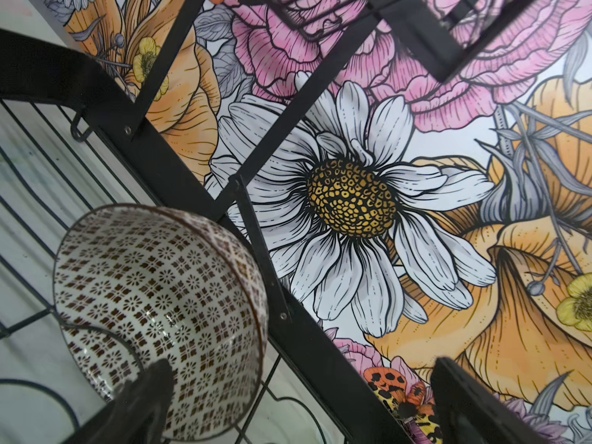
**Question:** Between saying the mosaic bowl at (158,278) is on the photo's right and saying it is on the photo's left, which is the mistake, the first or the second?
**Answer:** the first

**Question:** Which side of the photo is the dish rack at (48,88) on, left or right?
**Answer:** left

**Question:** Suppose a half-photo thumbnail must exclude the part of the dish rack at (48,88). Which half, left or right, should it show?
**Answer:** right

